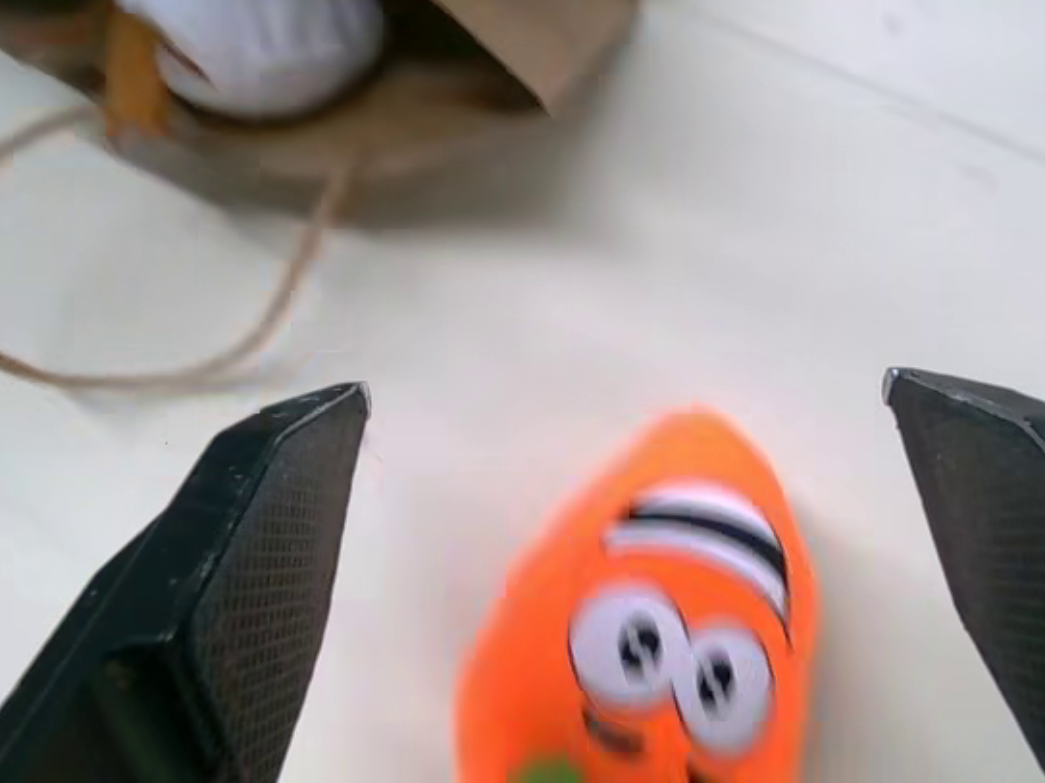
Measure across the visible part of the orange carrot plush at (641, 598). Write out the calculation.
Physical size ≈ 6.4 cm
Opposite edges: (503, 598), (816, 598)
Size in pixels = 816 − 503 = 313 px
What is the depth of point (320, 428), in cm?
8.6
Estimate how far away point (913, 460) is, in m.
0.10
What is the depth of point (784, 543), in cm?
15.3
